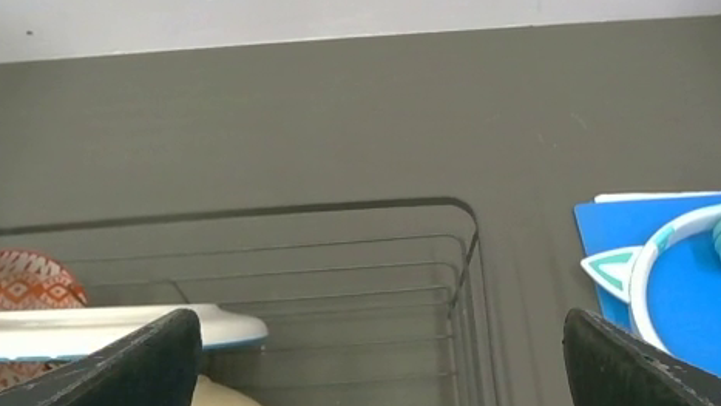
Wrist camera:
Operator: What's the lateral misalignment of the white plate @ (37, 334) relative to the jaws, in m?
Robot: 0.175 m to the left to line up with the white plate @ (37, 334).
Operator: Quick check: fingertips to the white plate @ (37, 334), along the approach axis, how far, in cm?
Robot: 7.6 cm along the approach axis.
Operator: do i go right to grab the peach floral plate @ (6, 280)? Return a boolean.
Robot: False
